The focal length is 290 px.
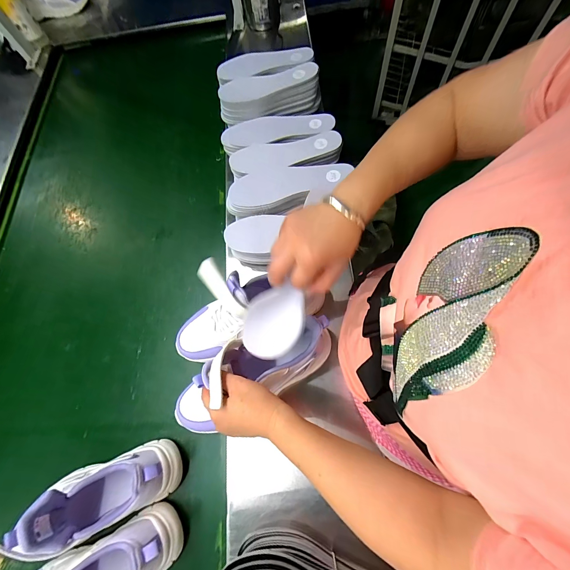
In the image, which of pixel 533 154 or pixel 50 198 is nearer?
pixel 533 154

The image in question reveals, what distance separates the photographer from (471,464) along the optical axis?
0.175 meters

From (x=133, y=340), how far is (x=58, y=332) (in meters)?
0.180

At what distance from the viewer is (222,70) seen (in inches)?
25.15

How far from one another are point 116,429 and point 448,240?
0.579 metres

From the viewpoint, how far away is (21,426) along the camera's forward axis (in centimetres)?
51.4

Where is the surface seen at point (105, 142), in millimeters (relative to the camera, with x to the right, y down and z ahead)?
(-490, -391, 789)

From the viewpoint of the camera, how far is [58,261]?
66.4 centimetres

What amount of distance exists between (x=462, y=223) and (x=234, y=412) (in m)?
0.285

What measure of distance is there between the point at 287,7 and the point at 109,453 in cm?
130.8

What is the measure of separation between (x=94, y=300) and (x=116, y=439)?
0.945 ft

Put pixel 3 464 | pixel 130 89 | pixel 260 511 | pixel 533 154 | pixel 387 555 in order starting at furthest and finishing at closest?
pixel 130 89 > pixel 3 464 > pixel 260 511 > pixel 387 555 > pixel 533 154

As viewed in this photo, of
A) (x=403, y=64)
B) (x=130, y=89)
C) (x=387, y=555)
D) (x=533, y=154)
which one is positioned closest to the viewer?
(x=533, y=154)

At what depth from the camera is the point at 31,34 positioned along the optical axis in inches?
34.15

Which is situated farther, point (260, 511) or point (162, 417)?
point (162, 417)

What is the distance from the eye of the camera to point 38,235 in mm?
683

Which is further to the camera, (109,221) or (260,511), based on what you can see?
(109,221)

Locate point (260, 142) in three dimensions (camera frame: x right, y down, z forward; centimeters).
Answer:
(-5.2, -29.8, 60.4)

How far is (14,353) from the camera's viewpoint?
57.7cm

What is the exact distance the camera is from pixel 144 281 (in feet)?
2.012

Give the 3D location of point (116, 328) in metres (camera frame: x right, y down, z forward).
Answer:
(-0.338, 0.087, 0.579)

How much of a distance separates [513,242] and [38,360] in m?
0.761

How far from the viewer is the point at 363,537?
0.255 m
